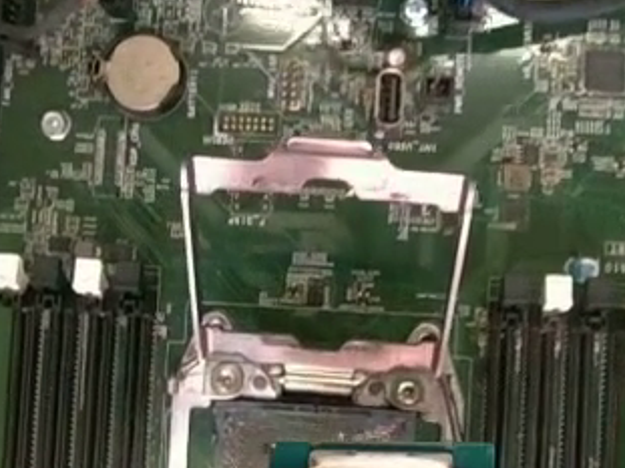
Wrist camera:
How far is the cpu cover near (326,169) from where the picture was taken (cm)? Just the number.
20.8
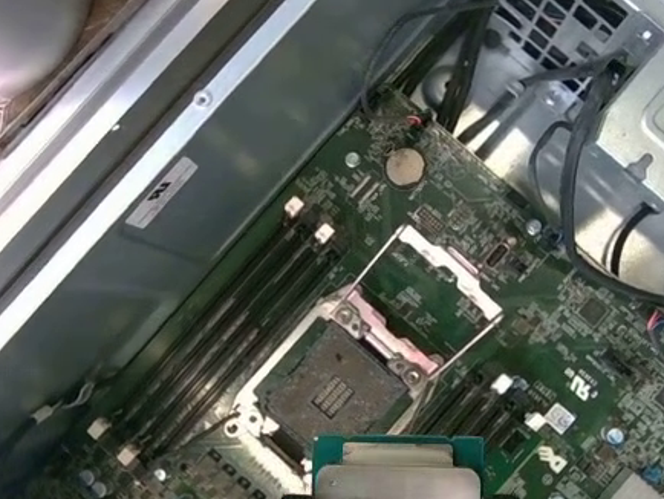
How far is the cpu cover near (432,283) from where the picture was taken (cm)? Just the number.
31.3
